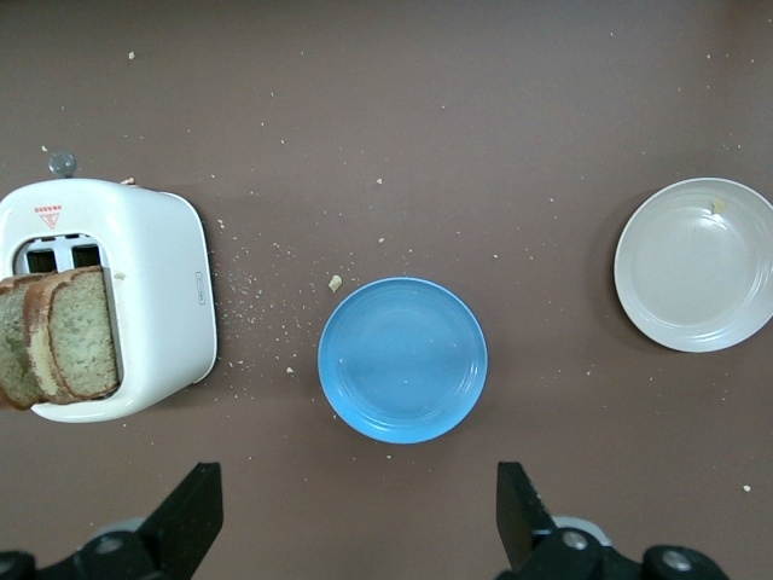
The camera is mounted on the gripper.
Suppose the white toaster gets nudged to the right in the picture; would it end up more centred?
yes
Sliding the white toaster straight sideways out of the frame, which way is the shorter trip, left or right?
left
